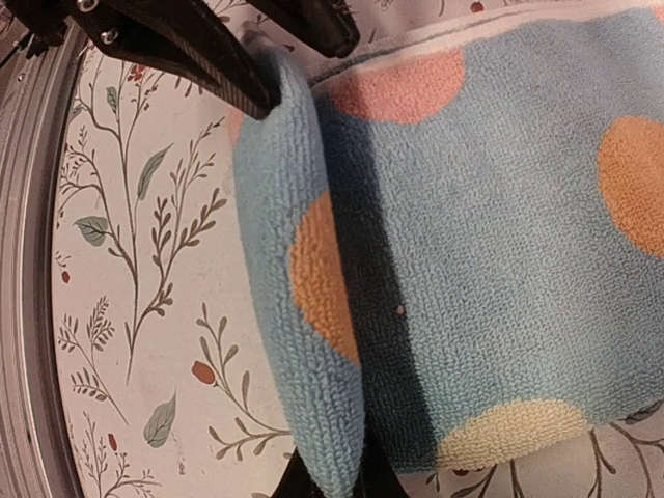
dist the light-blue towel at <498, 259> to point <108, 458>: 181 millimeters
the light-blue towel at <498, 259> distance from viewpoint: 86 millimeters
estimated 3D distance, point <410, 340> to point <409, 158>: 51 millimeters
